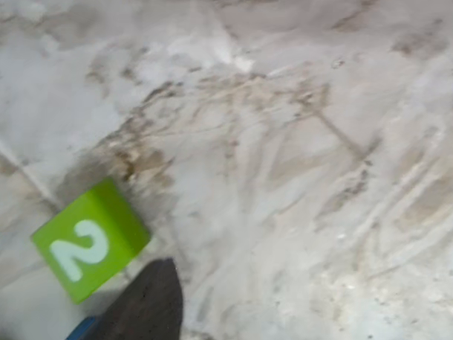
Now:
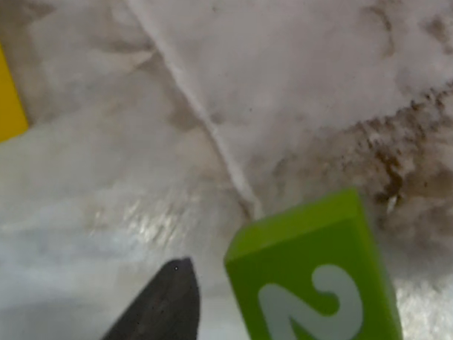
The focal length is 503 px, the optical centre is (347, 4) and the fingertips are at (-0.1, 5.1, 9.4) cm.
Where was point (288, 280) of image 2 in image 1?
[65, 235]
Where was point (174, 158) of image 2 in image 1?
[8, 192]
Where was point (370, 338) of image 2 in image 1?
[115, 253]
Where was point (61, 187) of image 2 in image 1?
out of view
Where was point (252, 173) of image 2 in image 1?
[52, 187]
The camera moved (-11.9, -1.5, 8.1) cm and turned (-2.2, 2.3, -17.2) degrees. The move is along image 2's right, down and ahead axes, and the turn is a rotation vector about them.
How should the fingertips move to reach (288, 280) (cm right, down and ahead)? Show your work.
Same point in image 1: (65, 235)
Lens distortion: small
Corrected for the turn = (65, 235) rotated by (2.2, -2.3, 17.2) degrees = (-12, 121)
Parallax in x = -12 - 288 = -300 px
Pixels from centre = -12 - 347 = -359 px
Depth = (focal length * move right - pixels from centre * move ahead) / parallax = (503 * (-11.9) - (-359) * 8.1) / (-300) = (-5985.7 - (-2907.9)) / (-300) = -3077.8 / (-300) = 10.3 cm
Right of the camera ~ -1.2 cm
Down from the camera ~ 5.3 cm
Offset = (right, down, depth) - fingertips = (-1.2, 5.3, 10.3) - (-0.1, 5.1, 9.4) = (-1.1, 0.2, 0.9) cm
Is that point where the fingertips would close? maybe
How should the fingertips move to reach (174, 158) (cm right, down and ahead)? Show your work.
Same point in image 1: (8, 192)
Lens distortion: small
Corrected for the turn = (8, 192) rotated by (2.2, -2.3, 17.2) degrees = (-57, 63)
Parallax in x = -57 - 174 = -231 px
Pixels from centre = -57 - 347 = -404 px
Depth = (focal length * move right - pixels from centre * move ahead) / parallax = (503 * (-11.9) - (-404) * 8.1) / (-231) = (-5985.7 - (-3272.4)) / (-231) = -2713.3 / (-231) = 11.7 cm
Right of the camera ~ -4.1 cm
Down from the camera ~ 3.4 cm
Offset = (right, down, depth) - fingertips = (-4.1, 3.4, 11.7) - (-0.1, 5.1, 9.4) = (-4.0, -1.7, 2.3) cm
Is that point where the fingertips would close? no
